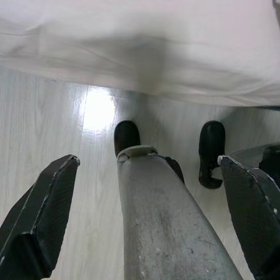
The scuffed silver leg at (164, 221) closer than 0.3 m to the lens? yep
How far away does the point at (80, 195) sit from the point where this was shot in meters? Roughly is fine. 0.68 m
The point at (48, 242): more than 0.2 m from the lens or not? nope
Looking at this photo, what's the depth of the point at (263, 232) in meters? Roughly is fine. 0.08 m
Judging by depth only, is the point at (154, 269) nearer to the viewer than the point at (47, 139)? yep
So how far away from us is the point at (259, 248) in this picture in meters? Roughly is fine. 0.08 m
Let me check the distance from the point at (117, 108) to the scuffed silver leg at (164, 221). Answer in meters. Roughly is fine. 0.51 m
